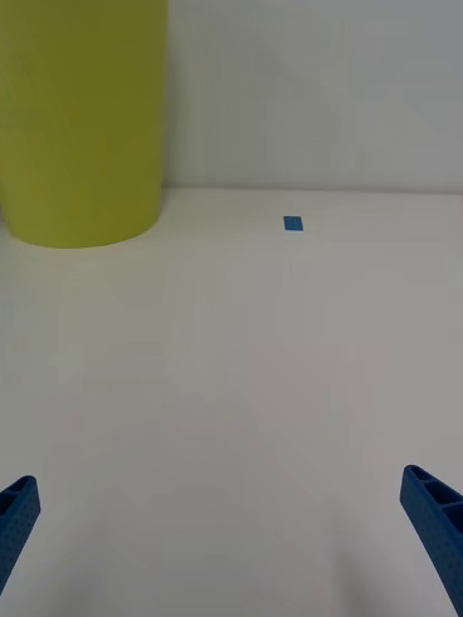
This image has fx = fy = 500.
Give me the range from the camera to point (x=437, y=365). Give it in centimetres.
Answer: 33.2 cm.
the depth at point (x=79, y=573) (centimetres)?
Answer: 19.8 cm.
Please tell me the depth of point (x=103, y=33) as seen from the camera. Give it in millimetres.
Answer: 372 mm.
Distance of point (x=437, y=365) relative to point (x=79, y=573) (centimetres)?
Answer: 25.3 cm.
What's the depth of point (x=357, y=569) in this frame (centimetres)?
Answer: 20.5 cm.
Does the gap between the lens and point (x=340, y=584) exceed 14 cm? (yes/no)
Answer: Yes.
